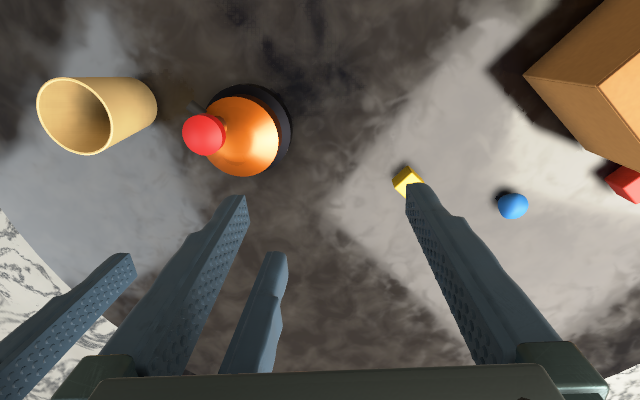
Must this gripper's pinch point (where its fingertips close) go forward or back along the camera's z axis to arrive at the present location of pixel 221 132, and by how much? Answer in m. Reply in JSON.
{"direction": "forward", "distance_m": 0.120}

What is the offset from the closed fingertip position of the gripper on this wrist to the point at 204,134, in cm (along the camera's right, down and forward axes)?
(-10.3, -5.9, 11.6)

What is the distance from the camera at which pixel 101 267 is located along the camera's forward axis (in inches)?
6.93

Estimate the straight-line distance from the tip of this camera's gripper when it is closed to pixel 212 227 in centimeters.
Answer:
5.9

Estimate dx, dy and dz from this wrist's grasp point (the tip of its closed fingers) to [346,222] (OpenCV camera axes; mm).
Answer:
(32, 28, 262)

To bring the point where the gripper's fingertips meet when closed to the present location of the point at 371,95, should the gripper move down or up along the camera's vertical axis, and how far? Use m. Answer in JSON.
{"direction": "up", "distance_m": 0.117}

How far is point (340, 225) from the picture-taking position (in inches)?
17.05

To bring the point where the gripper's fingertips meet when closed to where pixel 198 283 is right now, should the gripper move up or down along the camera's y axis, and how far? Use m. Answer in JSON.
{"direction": "down", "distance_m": 0.025}

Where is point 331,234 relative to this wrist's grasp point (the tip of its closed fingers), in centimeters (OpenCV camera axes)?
(1.3, 4.4, 27.1)

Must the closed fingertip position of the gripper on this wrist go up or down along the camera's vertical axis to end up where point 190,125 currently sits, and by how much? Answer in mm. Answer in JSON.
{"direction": "up", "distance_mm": 66}

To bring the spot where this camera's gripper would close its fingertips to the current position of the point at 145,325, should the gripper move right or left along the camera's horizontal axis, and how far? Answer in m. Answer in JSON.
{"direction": "left", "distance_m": 0.049}

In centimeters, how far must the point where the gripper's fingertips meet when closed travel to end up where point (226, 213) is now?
5.0

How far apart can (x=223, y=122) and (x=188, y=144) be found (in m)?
0.044

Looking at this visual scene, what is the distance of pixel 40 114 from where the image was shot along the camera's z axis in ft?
0.984

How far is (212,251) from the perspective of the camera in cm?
12.0

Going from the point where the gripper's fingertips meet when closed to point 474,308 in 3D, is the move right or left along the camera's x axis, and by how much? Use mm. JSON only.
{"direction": "right", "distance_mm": 38}

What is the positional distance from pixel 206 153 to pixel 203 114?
0.112ft

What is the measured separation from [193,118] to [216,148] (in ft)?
0.102

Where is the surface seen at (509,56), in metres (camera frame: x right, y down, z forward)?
(0.195, -0.148, 0.338)

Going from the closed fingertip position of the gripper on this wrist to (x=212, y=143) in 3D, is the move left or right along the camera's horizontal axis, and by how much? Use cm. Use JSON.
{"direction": "left", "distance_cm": 9.7}
